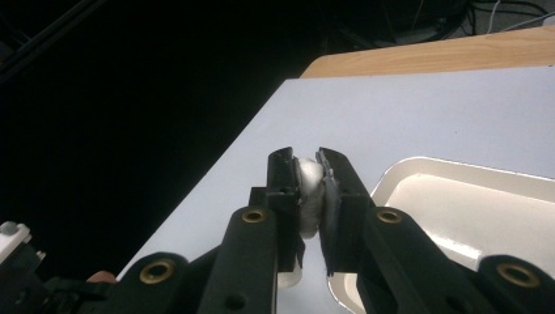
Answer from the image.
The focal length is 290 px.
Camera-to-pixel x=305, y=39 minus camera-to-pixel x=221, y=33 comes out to 0.261m.
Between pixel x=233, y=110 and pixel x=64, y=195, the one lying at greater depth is pixel x=233, y=110.
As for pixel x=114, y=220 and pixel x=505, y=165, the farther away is pixel x=114, y=220.
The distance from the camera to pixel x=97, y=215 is 0.901m.
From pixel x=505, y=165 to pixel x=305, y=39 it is 1.211m.
